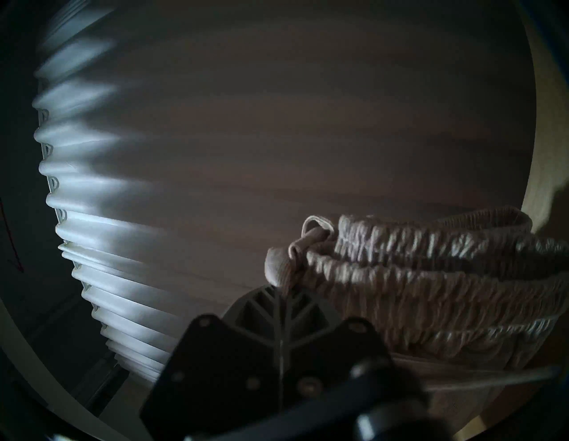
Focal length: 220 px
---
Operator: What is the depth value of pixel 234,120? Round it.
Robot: About 73 cm.
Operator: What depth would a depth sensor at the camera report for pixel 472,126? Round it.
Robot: About 57 cm.
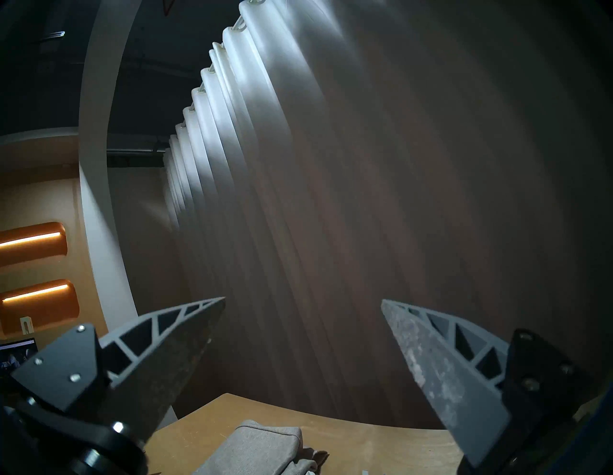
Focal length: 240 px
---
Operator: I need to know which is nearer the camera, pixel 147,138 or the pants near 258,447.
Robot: The pants near 258,447.
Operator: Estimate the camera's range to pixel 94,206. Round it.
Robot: About 143 cm.
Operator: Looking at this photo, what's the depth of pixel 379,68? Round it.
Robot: About 79 cm.
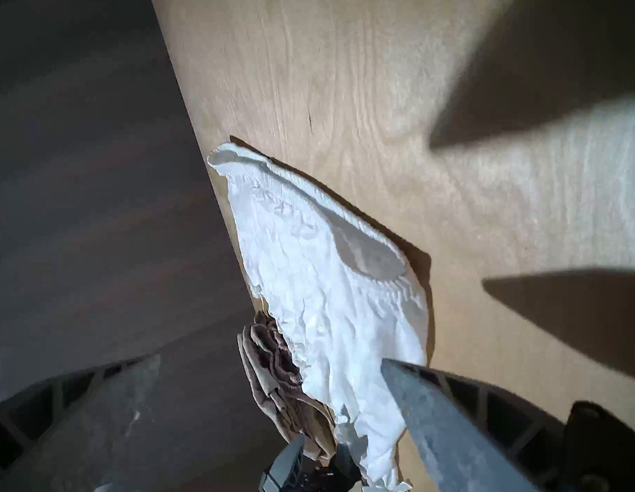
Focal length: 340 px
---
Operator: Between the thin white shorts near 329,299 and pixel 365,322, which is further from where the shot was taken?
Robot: The thin white shorts near 329,299.
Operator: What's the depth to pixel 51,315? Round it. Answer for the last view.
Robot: About 107 cm.
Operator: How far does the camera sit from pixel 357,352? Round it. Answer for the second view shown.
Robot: About 103 cm.
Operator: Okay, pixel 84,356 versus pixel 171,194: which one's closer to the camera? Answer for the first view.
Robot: Pixel 171,194.
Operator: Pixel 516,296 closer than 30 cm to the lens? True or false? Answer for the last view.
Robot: True.
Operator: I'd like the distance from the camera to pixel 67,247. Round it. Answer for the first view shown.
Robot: About 131 cm.
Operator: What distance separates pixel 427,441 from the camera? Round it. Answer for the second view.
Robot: About 30 cm.
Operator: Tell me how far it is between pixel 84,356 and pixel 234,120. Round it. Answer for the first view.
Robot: About 305 cm.
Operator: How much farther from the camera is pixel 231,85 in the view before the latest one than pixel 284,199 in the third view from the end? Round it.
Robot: 63 cm.
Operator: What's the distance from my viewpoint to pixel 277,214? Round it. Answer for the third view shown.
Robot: About 27 cm.
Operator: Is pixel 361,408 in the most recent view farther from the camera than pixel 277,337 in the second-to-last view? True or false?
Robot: False.
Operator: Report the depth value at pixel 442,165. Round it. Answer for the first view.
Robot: About 64 cm.
